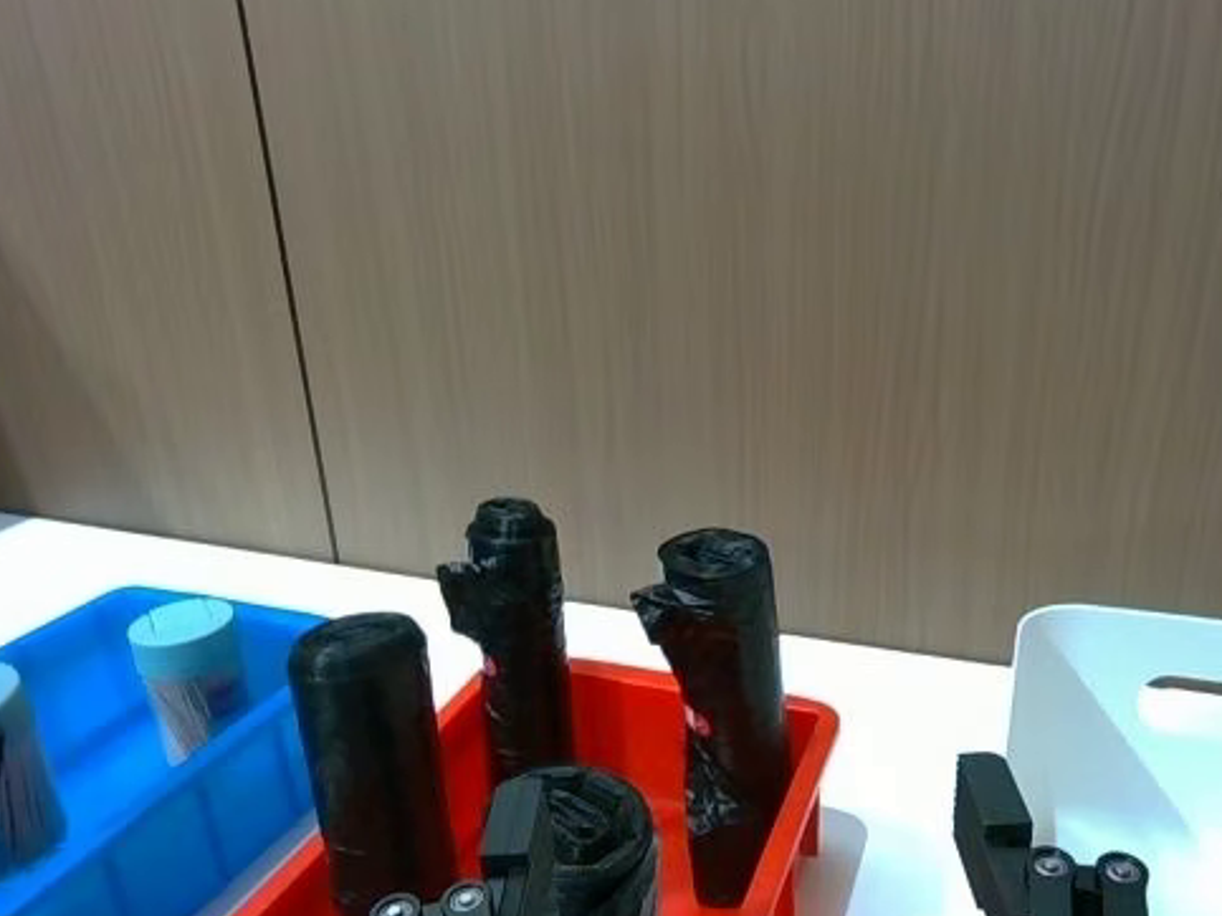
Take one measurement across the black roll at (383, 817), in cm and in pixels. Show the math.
Real size ~ 4.2 cm
Edge pixels: (320, 828), (447, 807)
Apparent size = sqrt((447 - 320)**2 + (828 - 807)**2) = 129 px
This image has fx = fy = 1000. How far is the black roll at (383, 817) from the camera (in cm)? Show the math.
Distance from the camera = focal length * real size / apparent size = 1000 * 4.2 / 129 = 32.6 cm
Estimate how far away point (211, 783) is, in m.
0.42
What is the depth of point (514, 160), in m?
0.60
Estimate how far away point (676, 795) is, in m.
0.49
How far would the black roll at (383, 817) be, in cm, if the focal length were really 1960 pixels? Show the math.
Distance from the camera = focal length * real size / apparent size = 1960 * 4.2 / 129 = 63.8 cm
